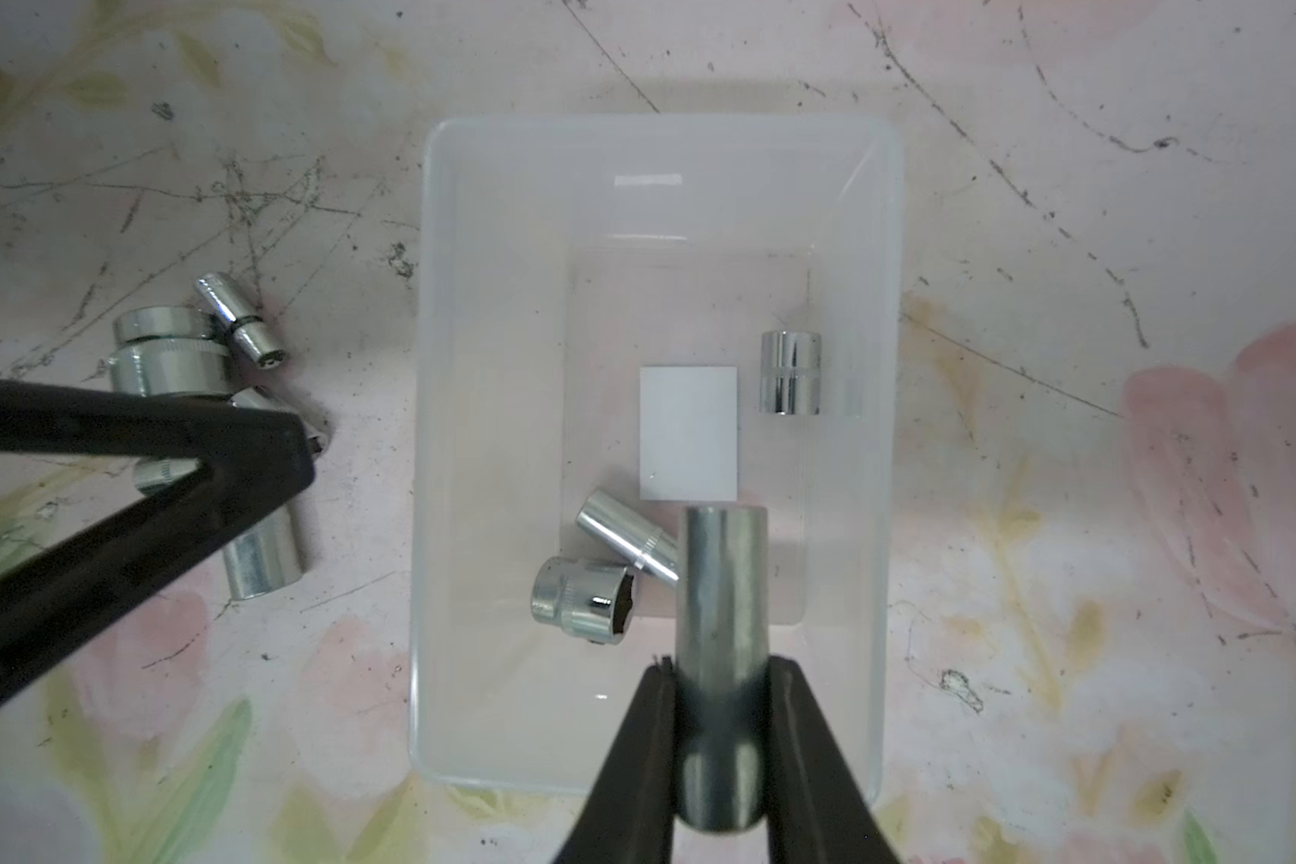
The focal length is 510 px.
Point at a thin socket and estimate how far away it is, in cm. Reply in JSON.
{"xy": [725, 533], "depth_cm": 8.9}
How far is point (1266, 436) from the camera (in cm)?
17.5
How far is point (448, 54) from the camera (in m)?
0.190
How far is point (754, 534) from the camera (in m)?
0.090
